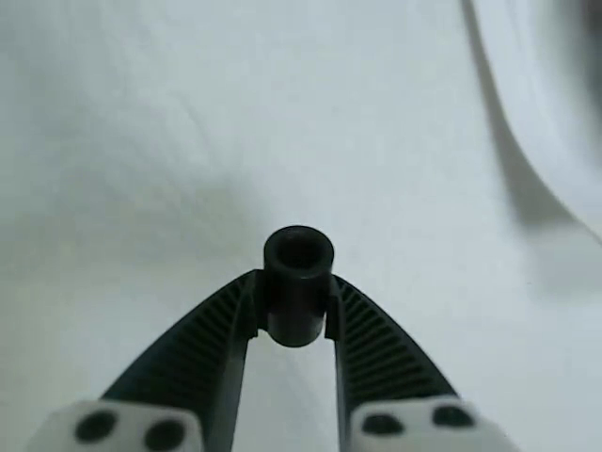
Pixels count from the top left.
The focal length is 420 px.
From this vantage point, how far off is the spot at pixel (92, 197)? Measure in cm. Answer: That's 16 centimeters.
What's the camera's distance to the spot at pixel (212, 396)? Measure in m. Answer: Depth: 0.08 meters.
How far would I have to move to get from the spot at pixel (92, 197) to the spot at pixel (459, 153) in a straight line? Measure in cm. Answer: They're about 14 centimeters apart.
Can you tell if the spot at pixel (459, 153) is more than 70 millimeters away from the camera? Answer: yes
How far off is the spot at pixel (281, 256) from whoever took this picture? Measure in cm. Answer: 12 centimeters.
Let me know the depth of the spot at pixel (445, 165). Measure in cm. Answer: Roughly 15 centimeters.
